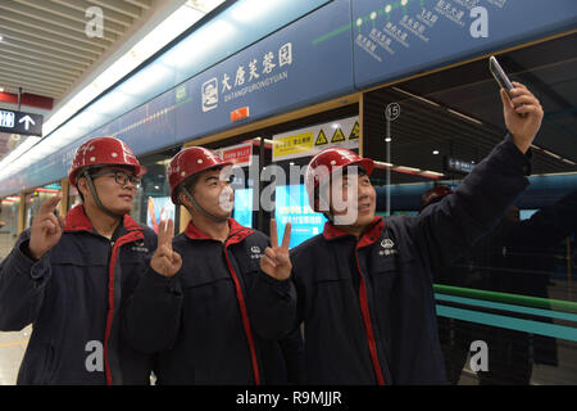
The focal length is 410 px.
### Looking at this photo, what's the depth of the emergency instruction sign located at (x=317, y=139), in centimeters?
261.9

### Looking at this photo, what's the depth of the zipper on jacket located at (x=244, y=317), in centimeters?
139.4

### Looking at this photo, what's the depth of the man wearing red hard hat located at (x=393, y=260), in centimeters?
131.8

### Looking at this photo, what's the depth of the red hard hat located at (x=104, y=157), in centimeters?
157.9

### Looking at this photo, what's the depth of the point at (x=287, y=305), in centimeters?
126.9

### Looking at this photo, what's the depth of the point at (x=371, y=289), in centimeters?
128.6

